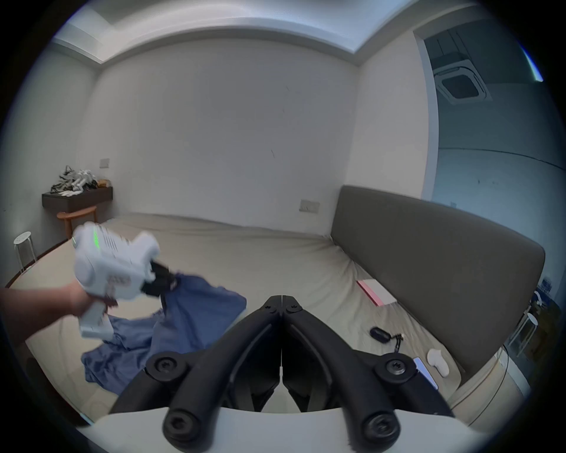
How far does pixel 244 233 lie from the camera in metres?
1.257

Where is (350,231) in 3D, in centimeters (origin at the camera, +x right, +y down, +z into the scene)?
(50.9, 3.2, 119.6)

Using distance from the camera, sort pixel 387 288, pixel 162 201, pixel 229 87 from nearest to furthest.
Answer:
pixel 387 288
pixel 229 87
pixel 162 201

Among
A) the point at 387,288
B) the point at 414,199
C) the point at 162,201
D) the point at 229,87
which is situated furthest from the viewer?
the point at 162,201

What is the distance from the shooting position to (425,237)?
0.561 m

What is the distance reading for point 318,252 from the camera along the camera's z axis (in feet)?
3.797

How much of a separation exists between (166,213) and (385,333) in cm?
172.0

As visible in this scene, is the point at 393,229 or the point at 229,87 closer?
the point at 393,229

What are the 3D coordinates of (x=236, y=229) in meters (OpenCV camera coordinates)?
(-0.374, 0.022, 1.298)

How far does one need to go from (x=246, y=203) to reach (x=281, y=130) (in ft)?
2.274

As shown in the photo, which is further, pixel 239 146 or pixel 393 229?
pixel 239 146

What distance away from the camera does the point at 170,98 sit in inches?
38.12

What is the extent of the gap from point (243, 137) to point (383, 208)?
3.787 feet

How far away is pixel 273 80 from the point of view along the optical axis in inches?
42.65

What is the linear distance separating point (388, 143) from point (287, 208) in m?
0.960

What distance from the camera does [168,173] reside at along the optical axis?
118.5cm

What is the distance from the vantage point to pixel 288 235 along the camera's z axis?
1.383 m

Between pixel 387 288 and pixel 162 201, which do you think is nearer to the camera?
pixel 387 288

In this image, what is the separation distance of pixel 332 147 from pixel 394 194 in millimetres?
782

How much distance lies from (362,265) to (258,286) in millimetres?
698

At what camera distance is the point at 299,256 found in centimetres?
104.8

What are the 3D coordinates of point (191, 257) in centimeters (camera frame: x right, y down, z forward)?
(-48.3, 16.1, 79.0)

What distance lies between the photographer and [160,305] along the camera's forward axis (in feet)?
1.437
